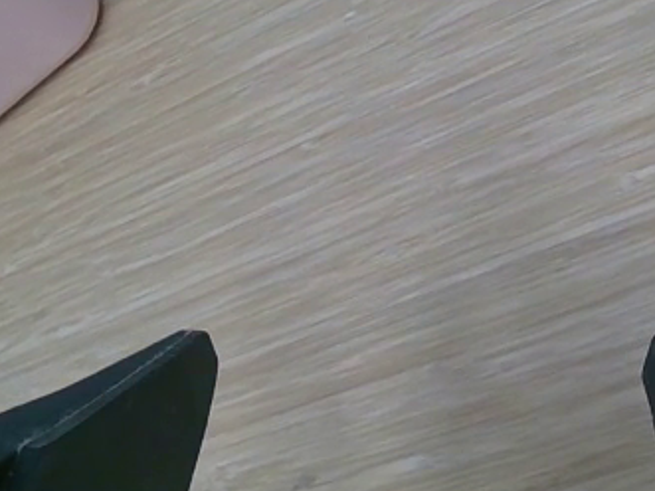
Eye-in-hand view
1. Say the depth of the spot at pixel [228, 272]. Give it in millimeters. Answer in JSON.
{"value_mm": 310}
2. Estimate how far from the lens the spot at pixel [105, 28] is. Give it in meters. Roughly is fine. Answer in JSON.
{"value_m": 0.39}
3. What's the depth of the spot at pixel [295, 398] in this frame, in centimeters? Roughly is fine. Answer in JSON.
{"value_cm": 28}
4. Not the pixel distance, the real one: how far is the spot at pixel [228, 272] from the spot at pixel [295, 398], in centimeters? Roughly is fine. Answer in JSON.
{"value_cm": 6}
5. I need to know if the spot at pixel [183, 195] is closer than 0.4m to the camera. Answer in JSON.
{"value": true}
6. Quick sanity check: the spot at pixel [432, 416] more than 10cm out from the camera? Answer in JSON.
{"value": true}
